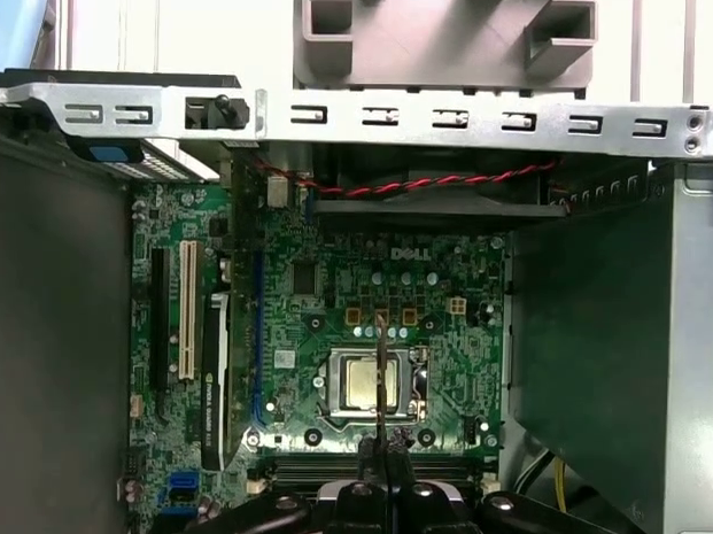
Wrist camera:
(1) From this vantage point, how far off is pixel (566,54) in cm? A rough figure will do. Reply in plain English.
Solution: 28 centimetres, roughly.
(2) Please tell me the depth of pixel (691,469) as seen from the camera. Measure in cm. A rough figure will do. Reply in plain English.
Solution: Close to 16 centimetres.
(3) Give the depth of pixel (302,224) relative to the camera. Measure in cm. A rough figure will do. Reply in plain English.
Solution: Estimated at 30 centimetres.
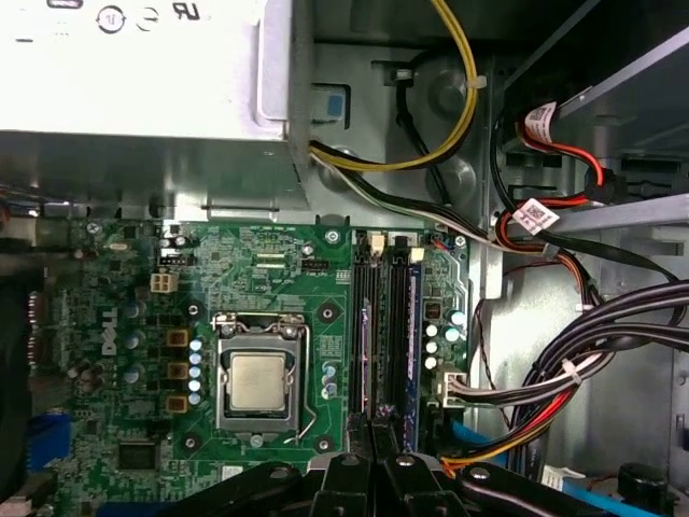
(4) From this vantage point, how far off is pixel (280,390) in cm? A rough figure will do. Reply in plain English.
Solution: 23 centimetres, roughly.
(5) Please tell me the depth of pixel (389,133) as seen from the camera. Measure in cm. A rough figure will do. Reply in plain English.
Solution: Close to 25 centimetres.
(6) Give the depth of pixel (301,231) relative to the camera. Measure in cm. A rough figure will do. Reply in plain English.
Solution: Estimated at 24 centimetres.
